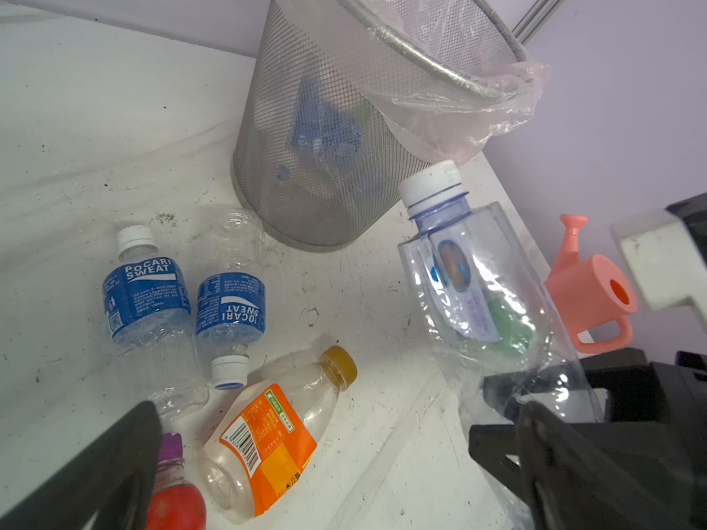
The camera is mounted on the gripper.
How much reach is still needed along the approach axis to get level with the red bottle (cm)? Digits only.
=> 7.0
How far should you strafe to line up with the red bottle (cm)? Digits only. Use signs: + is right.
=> -11.1
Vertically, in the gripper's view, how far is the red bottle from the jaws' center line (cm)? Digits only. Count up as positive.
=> -18.7
